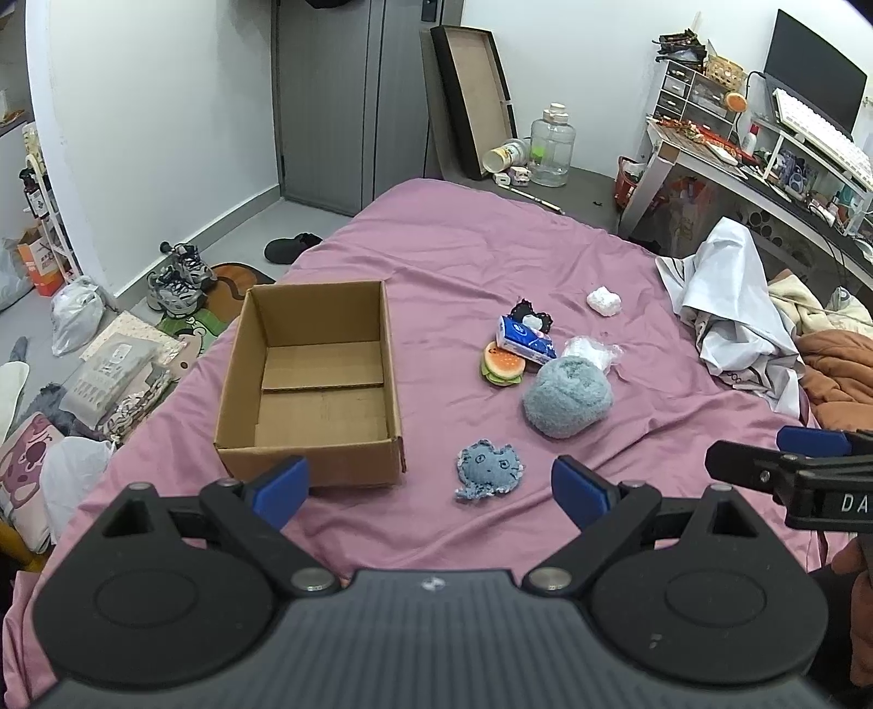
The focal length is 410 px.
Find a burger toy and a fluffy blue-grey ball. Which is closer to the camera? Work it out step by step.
Burger toy: pixel (503, 364), depth ≈ 45.4 cm
Fluffy blue-grey ball: pixel (568, 396), depth ≈ 38.0 cm
Compare the depths: 38.0 < 45.4
Answer: fluffy blue-grey ball
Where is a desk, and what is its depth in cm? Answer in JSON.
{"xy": [665, 151], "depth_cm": 59.4}
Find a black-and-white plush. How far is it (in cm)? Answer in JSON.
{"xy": [531, 318], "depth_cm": 50.5}
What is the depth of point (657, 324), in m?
0.55
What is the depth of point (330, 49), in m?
1.11
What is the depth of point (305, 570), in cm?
6.1
